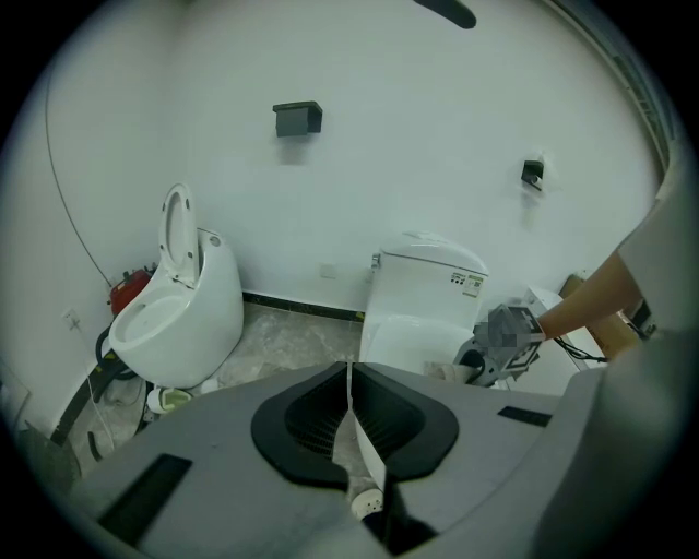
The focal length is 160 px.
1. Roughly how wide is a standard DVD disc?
About 12 centimetres across.
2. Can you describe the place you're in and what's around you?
I'm in a plain room with pale walls and a grey floor, facing two white toilets, the left one with its lid raised. Two dark fixtures are mounted on the wall, and something red sits on the floor behind the left toilet. On the right, an arm reaches in with a mechanical gripper held near the other toilet.
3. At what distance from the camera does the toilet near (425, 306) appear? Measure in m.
0.539 m
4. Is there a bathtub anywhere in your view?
No, I don't see one.
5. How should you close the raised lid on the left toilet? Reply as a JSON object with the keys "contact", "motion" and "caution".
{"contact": "upper edge of the raised lid", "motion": "tip it forward and guide it down slowly", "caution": "keep hold until it rests so it doesn't slam"}
